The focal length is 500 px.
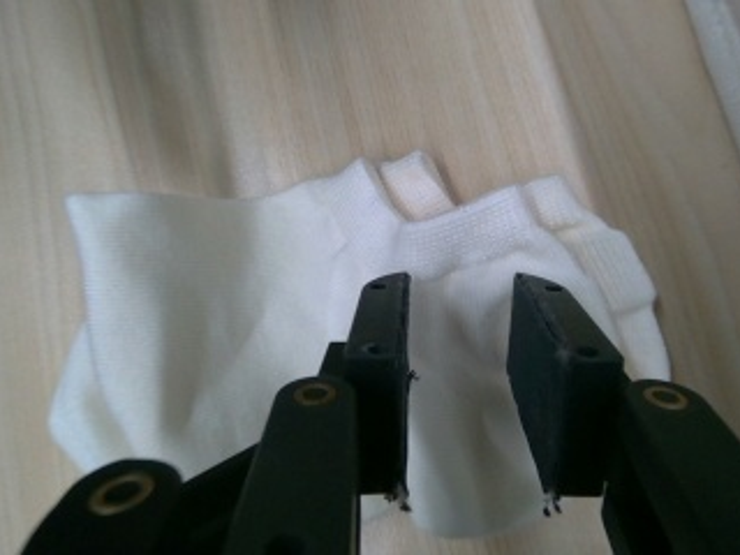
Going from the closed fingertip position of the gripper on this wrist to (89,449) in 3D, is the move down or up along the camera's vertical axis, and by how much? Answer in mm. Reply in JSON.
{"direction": "down", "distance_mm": 34}

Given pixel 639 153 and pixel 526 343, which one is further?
pixel 639 153

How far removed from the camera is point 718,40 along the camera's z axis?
0.119 metres

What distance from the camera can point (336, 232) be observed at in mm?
135

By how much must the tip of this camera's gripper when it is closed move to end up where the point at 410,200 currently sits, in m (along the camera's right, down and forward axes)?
(-0.007, -0.027, 0.021)

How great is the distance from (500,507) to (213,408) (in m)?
0.060

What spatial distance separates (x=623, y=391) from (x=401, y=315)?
0.034 metres

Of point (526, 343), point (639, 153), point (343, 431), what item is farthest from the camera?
point (639, 153)

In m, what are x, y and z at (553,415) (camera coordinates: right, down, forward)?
(0.026, 0.019, 0.068)

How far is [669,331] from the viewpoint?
12.0 cm

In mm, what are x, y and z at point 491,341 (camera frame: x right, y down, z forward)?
(24, 12, 97)

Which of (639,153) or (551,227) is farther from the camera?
(639,153)

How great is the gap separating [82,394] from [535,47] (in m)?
0.152

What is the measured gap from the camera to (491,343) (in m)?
0.097

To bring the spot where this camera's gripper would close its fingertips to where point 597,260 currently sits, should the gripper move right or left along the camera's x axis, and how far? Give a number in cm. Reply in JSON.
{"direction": "right", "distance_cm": 3.0}

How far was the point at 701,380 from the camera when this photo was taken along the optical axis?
11.7 cm

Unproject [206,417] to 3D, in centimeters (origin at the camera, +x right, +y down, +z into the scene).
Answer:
(-3.1, 2.7, 10.0)

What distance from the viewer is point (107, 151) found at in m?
0.153

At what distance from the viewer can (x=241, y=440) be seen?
10.2 cm

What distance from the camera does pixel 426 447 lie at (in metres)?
0.096

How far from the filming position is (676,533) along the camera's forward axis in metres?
0.047

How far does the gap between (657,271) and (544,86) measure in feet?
0.187

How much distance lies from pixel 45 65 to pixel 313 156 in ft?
0.294

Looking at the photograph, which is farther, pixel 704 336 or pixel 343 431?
pixel 704 336

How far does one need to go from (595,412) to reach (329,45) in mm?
122

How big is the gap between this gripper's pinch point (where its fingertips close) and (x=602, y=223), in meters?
0.044

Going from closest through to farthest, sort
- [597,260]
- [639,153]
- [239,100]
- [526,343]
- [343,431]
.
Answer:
[343,431] < [526,343] < [597,260] < [639,153] < [239,100]
